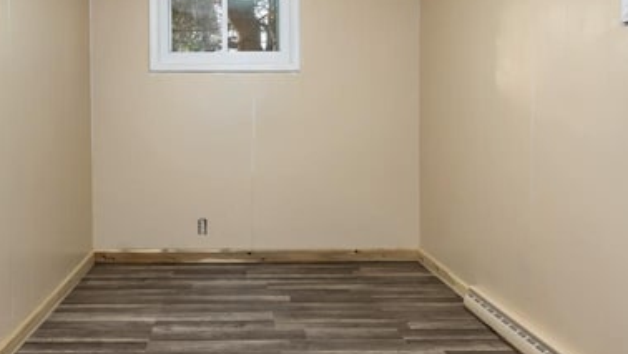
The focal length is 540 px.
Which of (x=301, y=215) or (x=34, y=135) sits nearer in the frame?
(x=34, y=135)

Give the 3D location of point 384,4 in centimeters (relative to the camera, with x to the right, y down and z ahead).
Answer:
(49, -123, 387)

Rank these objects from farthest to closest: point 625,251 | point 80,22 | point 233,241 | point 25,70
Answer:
1. point 233,241
2. point 80,22
3. point 25,70
4. point 625,251

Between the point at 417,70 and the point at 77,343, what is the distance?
2819mm

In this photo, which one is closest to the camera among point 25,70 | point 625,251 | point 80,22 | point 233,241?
point 625,251

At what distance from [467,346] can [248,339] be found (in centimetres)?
100

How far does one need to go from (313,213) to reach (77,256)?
5.38 ft

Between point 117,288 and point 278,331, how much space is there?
3.79ft

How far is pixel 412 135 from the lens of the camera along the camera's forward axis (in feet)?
13.2

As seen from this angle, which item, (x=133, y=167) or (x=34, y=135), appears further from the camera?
(x=133, y=167)

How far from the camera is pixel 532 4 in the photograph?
8.19ft

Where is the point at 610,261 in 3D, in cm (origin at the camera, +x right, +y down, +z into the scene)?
(101, 28, 207)

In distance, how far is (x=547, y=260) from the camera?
2.48 metres

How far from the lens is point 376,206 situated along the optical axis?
4036 millimetres

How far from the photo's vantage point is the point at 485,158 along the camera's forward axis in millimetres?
3022

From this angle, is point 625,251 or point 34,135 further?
point 34,135

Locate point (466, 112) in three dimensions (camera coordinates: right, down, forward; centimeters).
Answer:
(86, -38, 325)

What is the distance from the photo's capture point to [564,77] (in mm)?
2301

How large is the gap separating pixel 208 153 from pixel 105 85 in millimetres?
868

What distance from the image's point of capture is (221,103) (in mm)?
3759

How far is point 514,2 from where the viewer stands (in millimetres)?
2659

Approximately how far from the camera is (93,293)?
3.14m

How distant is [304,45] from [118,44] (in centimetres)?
131
